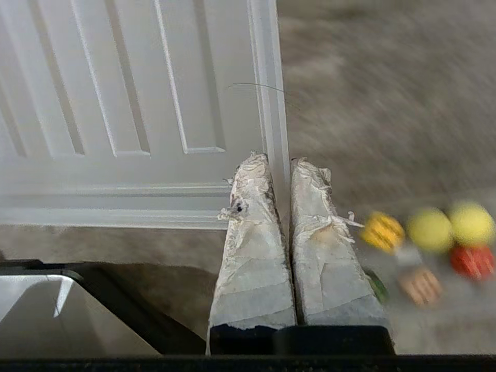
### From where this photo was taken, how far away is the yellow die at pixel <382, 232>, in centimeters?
54.6cm

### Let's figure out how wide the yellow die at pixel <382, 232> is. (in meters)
0.067m

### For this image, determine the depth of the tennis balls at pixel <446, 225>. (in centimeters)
54.1cm

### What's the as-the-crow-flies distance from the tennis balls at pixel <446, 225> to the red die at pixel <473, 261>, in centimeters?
7.4cm

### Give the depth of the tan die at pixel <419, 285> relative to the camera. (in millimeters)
543mm

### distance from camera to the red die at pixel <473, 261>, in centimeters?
54.0cm

